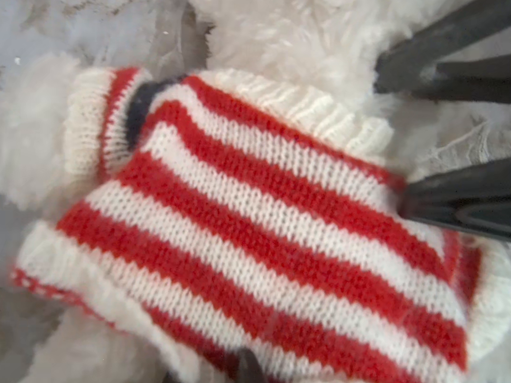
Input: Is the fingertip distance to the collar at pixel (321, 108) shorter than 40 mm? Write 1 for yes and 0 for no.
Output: 0
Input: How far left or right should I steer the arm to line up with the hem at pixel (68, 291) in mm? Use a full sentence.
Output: The off-center distance of the hem at pixel (68, 291) from the gripper centerline is 35 mm to the left.
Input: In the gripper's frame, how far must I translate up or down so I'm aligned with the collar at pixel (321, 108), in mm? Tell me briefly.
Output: Go 64 mm up.
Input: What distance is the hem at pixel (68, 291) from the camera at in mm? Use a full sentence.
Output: The distance from the camera to the hem at pixel (68, 291) comes out to 79 mm.
